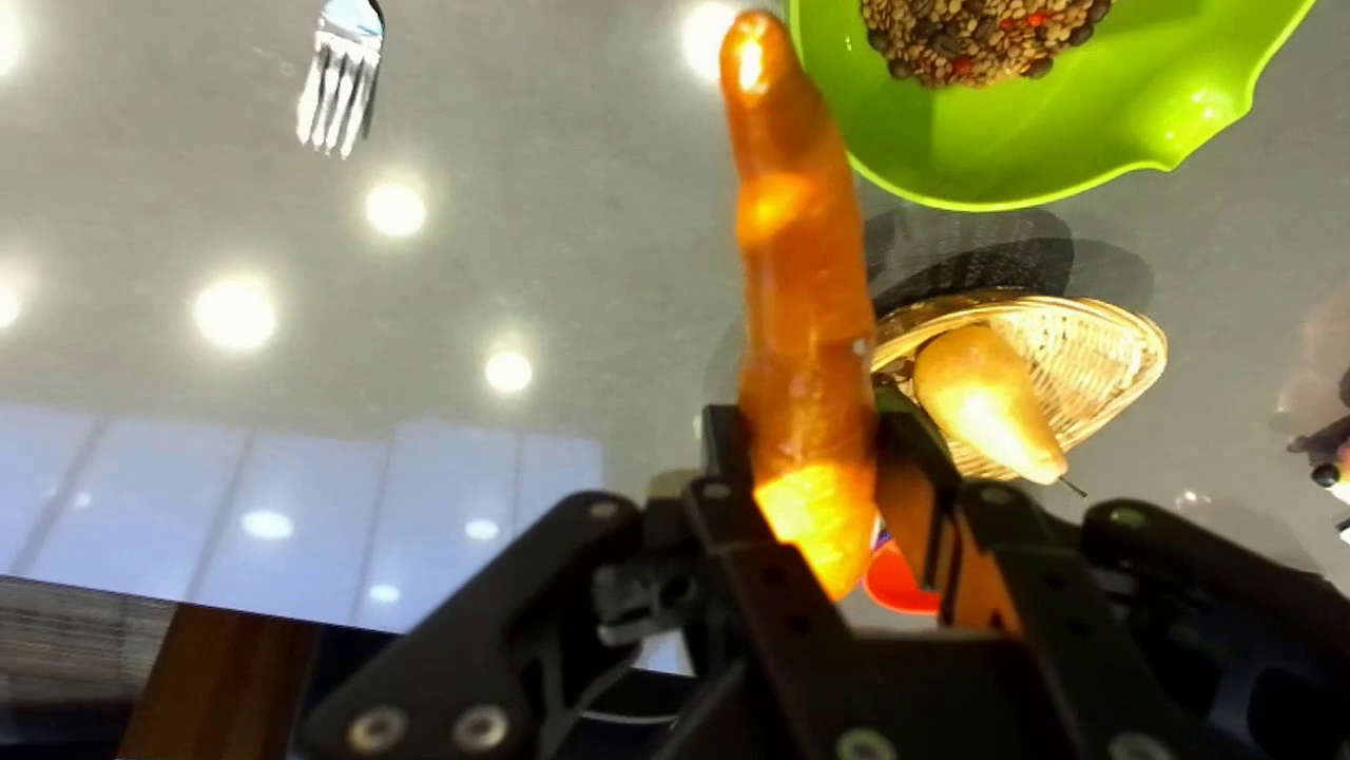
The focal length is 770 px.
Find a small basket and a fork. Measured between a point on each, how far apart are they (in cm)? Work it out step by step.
Small basket: at (1090, 346), depth ≈ 46.2 cm
Fork: at (334, 107), depth ≈ 35.4 cm
Offset across the image ≈ 41.6 cm
Depth offset = 46.2 - 35.4 = 10.8 cm
Distance = sqrt(offset across the image^2 + depth offset^2) = sqrt(41.6^2 + 10.8^2) = 43.0 cm
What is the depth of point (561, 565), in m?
0.104
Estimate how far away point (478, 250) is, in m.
0.418
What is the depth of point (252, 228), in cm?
39.8
